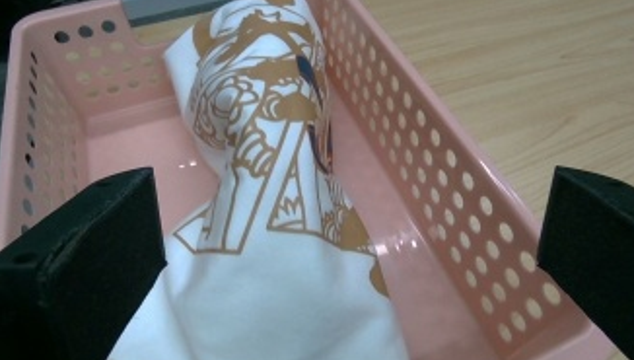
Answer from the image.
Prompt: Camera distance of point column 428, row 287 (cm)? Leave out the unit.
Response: 24.0

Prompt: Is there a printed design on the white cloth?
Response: Yes, it has a printed design on it.

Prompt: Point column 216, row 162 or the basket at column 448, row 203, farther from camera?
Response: point column 216, row 162

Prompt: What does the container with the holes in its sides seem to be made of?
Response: It seems to be made of plastic.

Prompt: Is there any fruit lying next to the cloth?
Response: No, there is no fruit next to the cloth.

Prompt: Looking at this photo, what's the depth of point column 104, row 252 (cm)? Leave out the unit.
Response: 7.3

